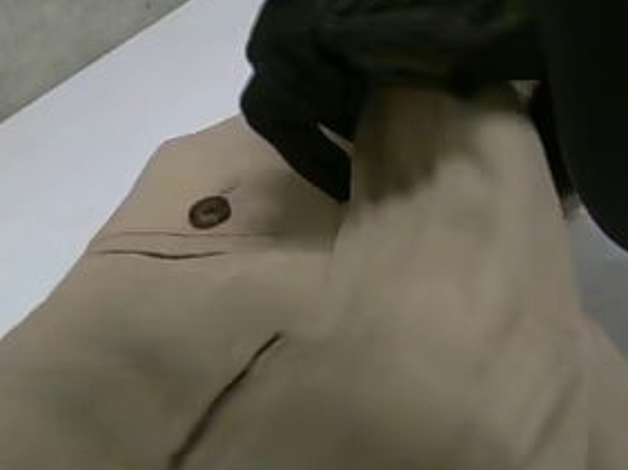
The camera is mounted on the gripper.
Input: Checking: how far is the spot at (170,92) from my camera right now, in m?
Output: 0.62 metres
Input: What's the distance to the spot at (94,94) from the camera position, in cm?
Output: 69 centimetres
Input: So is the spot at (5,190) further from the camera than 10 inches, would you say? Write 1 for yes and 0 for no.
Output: 1
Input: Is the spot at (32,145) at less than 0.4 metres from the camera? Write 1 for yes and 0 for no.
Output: 0
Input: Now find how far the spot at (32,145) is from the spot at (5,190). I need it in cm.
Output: 7 centimetres
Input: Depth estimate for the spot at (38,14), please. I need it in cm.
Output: 73 centimetres
